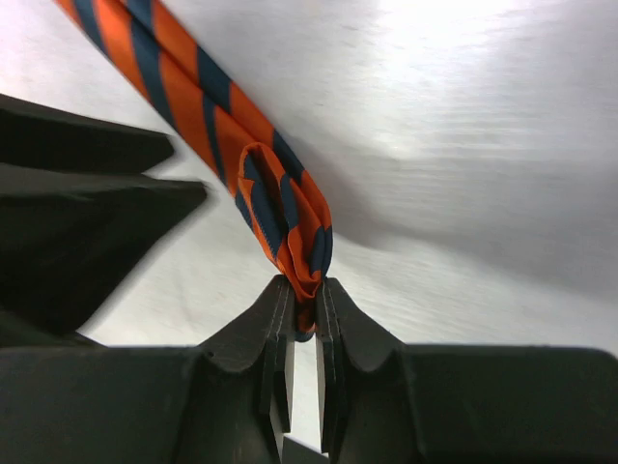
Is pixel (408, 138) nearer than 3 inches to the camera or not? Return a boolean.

false

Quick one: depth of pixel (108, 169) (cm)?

17.1 centimetres

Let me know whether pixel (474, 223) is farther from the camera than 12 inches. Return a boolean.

false

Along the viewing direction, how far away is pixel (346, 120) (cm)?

16.2 centimetres

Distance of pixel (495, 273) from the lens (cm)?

15.7 centimetres

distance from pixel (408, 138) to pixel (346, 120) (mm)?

28 millimetres

